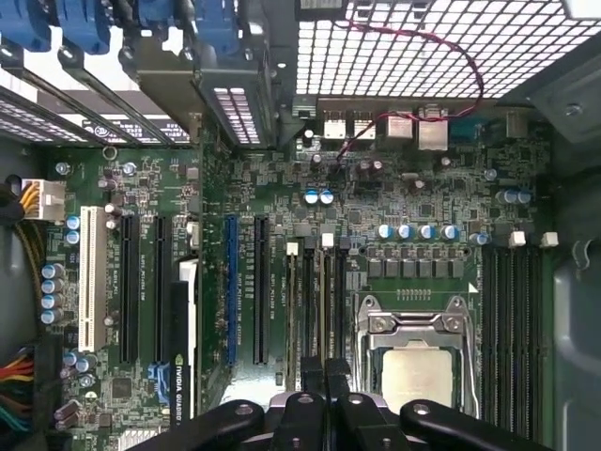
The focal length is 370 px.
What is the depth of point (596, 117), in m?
0.167
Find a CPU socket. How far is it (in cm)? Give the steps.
Position in the image: (414, 363)
Opposite edges: (355, 356), (473, 356)
Apparent size = 473 − 355 = 118 px
Physical size ≈ 7.4 cm
Depth = focal length × physical size ÷ apparent size = 370 × 7.4 ÷ 118 = 23.2 cm
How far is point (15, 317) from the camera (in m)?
0.212
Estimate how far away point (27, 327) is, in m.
0.218
